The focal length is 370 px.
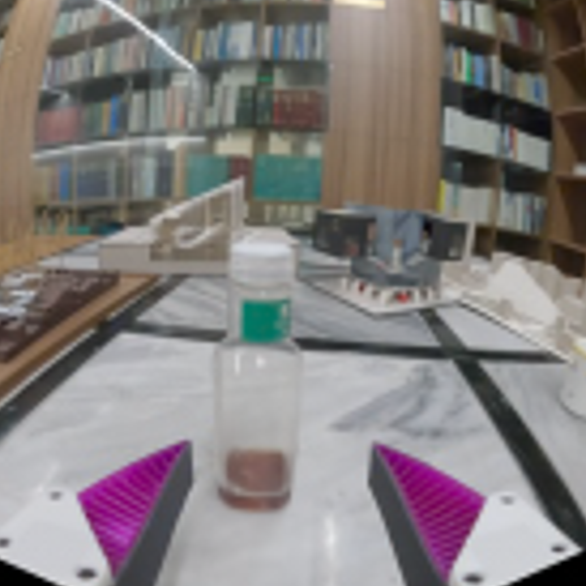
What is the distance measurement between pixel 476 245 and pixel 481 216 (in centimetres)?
34.1

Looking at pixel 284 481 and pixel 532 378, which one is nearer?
pixel 284 481

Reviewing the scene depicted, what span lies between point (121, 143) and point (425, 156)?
6.775ft

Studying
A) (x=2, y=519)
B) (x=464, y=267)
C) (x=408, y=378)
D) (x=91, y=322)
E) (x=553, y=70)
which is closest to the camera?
(x=2, y=519)

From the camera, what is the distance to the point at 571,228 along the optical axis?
2250mm

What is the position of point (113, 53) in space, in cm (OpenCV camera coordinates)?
(-130.0, -178.6, 208.5)

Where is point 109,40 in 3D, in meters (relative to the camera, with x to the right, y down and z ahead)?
(-1.353, -1.915, 2.051)

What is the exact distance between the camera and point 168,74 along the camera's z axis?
2.142 metres

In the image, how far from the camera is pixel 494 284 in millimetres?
903

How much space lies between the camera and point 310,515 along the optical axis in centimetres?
26.3

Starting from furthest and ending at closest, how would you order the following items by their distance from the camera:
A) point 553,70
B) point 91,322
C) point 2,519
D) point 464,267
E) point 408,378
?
1. point 553,70
2. point 464,267
3. point 91,322
4. point 408,378
5. point 2,519

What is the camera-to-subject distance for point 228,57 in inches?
82.42

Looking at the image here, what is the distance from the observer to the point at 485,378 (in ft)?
1.641

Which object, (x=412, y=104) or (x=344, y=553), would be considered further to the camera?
(x=412, y=104)

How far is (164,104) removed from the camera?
221.1 cm

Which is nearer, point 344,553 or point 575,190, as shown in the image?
point 344,553

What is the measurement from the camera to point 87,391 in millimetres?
403

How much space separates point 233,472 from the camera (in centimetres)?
25.4

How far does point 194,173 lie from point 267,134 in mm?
543

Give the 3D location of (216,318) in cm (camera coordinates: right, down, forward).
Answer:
(-14.0, 4.6, 67.1)

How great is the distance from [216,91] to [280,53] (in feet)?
1.623

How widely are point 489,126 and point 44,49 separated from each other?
3517mm

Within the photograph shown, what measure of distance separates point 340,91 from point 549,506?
2.399 metres
